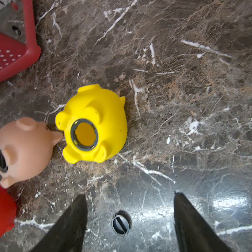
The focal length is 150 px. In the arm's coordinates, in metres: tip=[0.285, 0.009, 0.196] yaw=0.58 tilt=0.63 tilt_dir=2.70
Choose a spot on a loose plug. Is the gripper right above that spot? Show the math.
Loose plug: at (121, 223)
Going straight down, the gripper lands at: (168, 153)
Offset right in the picture ≈ -0.091 m
Offset up in the picture ≈ -0.132 m
Picture right, in the arm's axes = (cos(yaw), sin(yaw)) = (cos(0.58), sin(0.58)) = (0.836, 0.548)
Picture up, in the arm's axes = (-sin(yaw), cos(yaw)) = (-0.548, 0.836)
Move = offset right × picture right + offset up × picture up = -0.091 × (0.836, 0.548) + (-0.132) × (-0.548, 0.836) = (-0.004, -0.160) m
New position = tip + move = (0.285, 0.009) + (-0.004, -0.160) = (0.281, -0.151) m
Length of the move = √((-0.004)² + (-0.160)²) = 0.160 m
Lined up (within 0.02 m)? 0.160 ≥ 0.02, so no
